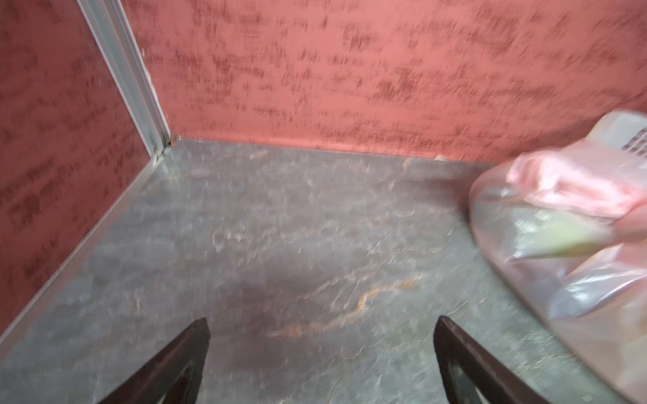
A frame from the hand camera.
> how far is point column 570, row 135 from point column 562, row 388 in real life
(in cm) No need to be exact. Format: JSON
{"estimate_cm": 46}
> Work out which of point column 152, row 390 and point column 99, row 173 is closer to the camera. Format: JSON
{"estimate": "point column 152, row 390"}
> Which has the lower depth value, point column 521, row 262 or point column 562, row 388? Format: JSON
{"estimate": "point column 562, row 388"}
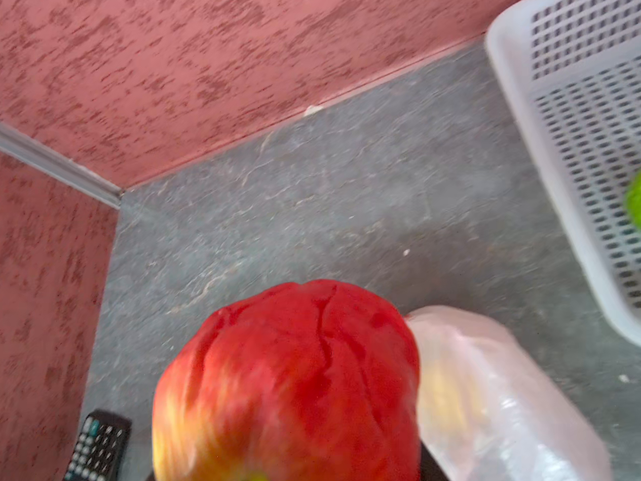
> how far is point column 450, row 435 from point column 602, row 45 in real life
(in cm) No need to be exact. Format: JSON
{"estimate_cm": 44}
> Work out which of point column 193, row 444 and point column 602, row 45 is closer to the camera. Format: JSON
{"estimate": "point column 193, row 444"}
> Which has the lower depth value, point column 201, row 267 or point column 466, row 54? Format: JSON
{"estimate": "point column 466, row 54"}
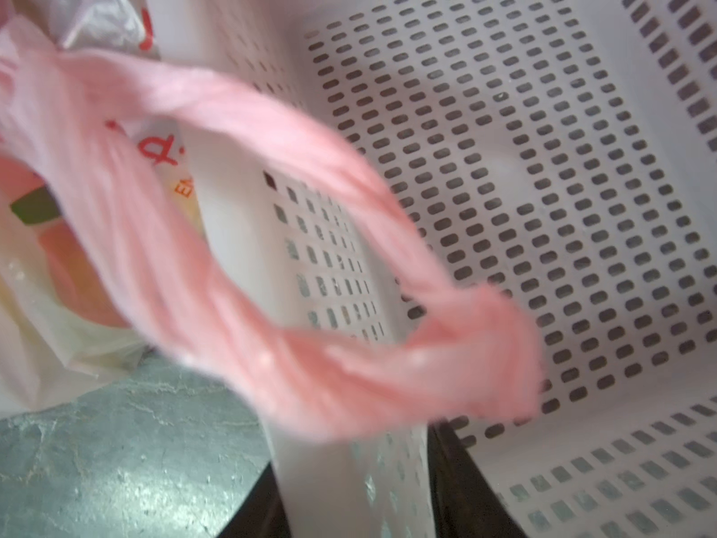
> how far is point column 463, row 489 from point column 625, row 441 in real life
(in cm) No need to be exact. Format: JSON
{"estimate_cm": 14}
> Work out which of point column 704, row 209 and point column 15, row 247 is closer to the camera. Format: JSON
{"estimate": "point column 15, row 247"}
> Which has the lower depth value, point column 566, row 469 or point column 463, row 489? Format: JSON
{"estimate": "point column 463, row 489"}
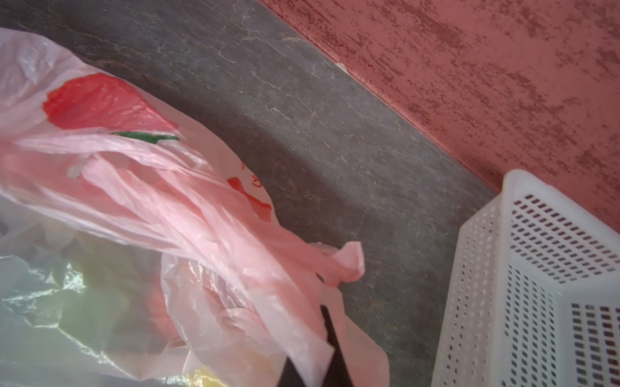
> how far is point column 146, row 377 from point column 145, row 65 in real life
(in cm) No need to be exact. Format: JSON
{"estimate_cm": 33}
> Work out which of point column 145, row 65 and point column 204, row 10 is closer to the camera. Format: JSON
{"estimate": "point column 145, row 65"}
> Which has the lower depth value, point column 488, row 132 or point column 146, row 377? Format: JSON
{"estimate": "point column 146, row 377"}
